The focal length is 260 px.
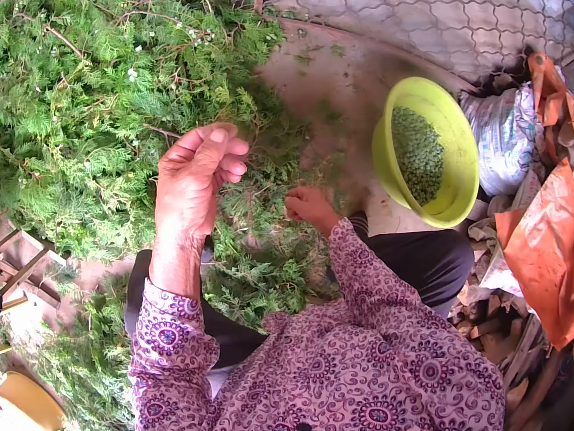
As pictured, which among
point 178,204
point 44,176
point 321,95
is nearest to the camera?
point 178,204

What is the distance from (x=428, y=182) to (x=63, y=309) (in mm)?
1346

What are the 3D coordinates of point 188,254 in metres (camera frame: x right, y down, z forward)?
(-0.092, 0.038, 0.228)

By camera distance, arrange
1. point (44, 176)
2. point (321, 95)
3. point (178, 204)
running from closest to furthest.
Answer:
point (178, 204)
point (44, 176)
point (321, 95)

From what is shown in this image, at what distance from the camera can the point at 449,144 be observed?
0.816m

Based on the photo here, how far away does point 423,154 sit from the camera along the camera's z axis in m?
0.794

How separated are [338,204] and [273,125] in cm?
30.8

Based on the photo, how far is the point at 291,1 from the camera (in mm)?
692

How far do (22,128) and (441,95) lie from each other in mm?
1357

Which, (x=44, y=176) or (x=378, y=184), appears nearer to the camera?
(x=44, y=176)

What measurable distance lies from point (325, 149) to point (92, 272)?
833mm

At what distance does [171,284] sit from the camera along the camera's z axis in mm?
228

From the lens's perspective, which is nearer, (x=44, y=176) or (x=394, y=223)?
(x=44, y=176)

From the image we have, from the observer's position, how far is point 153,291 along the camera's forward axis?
0.225 meters

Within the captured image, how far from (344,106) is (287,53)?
0.262m

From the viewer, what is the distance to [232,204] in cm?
69.3

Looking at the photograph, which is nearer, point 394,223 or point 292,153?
point 292,153

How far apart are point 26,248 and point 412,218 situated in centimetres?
139.7

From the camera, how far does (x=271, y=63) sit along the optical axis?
72.5cm

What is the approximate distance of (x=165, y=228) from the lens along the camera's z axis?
20.8cm

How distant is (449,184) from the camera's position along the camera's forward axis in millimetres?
822

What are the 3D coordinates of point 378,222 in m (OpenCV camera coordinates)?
(0.307, 0.023, 0.818)

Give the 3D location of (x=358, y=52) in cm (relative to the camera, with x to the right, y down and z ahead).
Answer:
(29.8, -60.3, 80.4)
